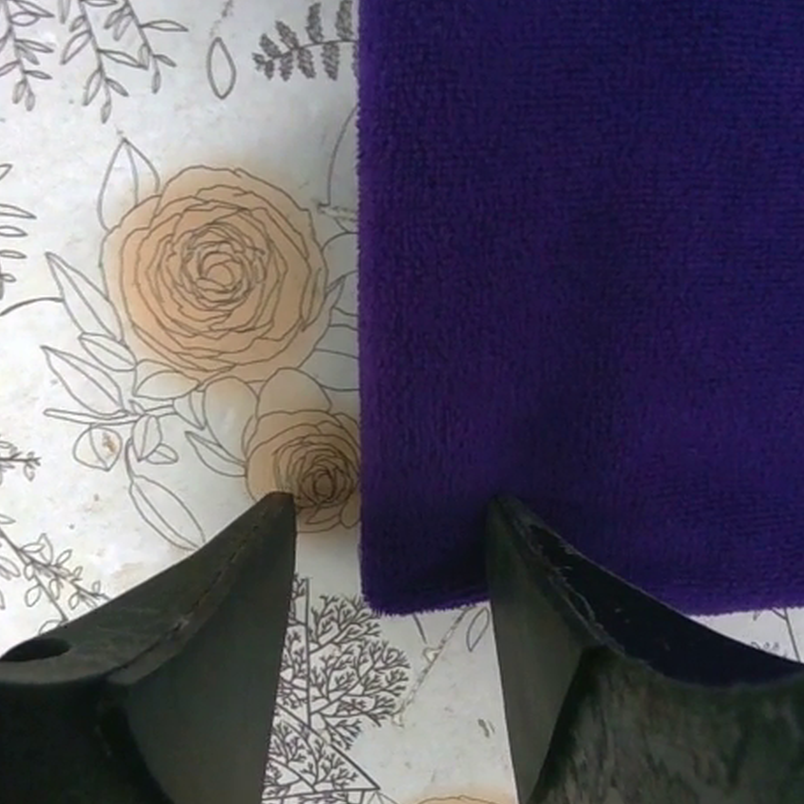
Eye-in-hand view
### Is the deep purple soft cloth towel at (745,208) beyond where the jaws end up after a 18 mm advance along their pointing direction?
yep

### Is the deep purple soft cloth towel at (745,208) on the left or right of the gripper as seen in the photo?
right

